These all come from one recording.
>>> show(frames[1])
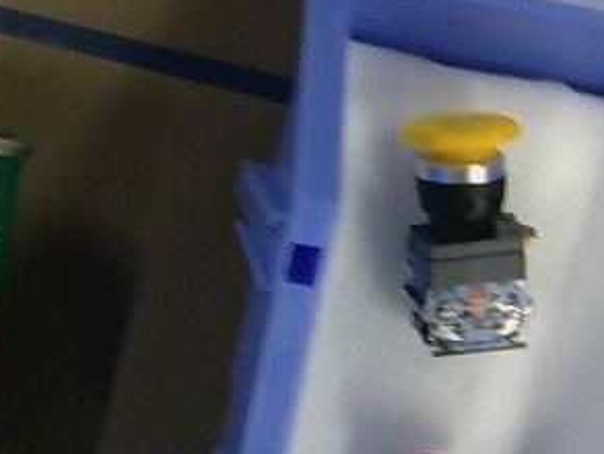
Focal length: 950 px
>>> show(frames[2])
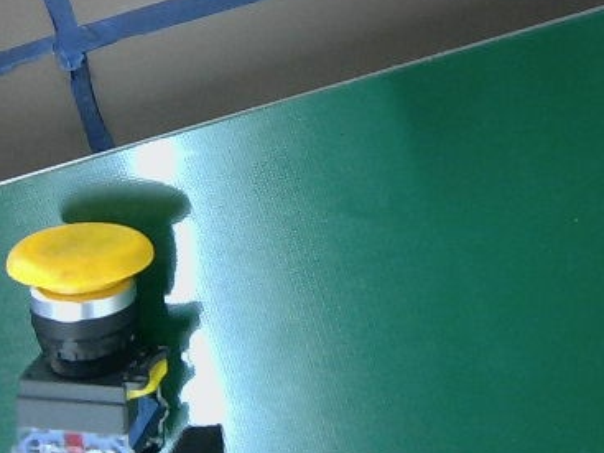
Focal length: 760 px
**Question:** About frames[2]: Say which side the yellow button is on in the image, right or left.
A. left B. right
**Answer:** A. left

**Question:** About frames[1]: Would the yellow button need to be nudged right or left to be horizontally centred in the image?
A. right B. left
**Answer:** B. left

